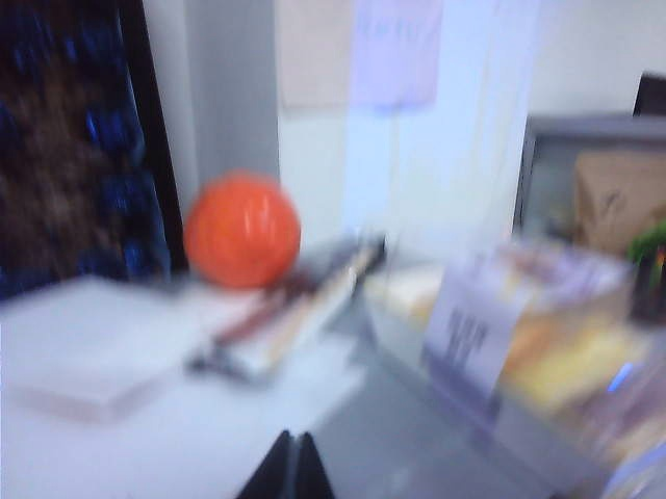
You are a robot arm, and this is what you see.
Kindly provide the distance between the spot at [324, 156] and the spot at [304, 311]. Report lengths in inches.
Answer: 13.7 inches
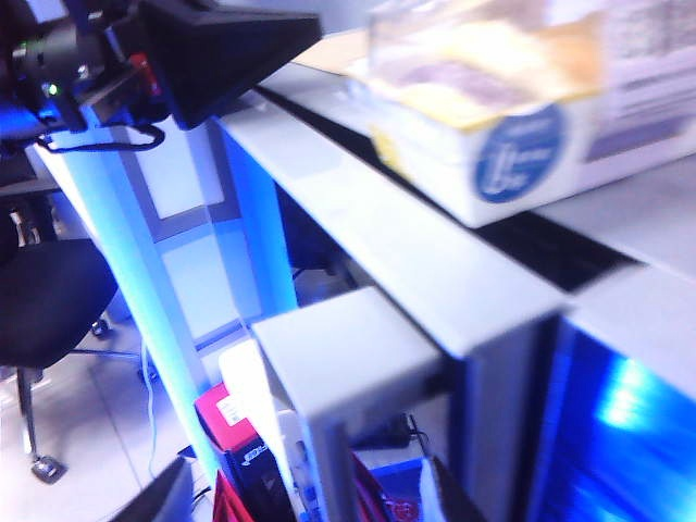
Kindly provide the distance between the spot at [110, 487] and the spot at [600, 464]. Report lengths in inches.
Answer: 52.2 inches
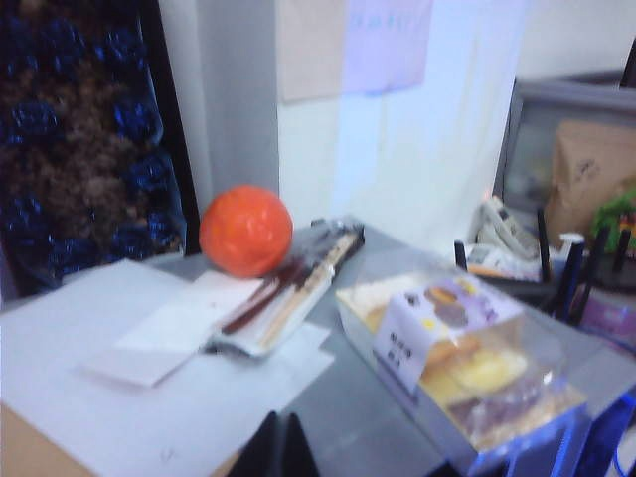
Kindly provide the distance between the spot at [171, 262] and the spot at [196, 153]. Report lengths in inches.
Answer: 14.3 inches
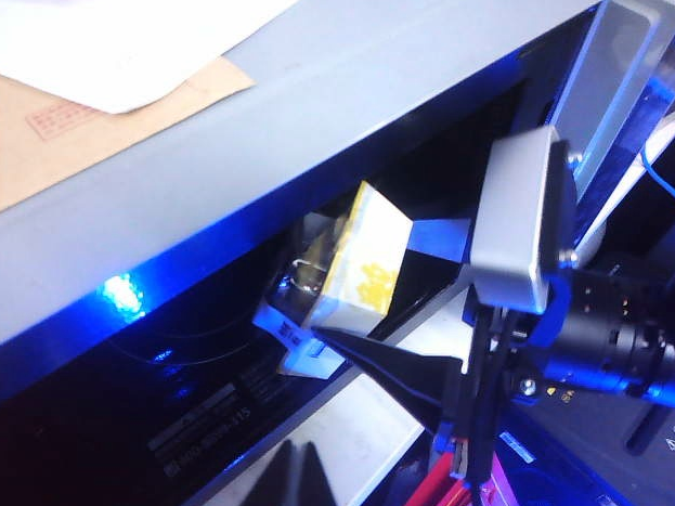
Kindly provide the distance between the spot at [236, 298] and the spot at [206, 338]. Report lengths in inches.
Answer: 1.5 inches
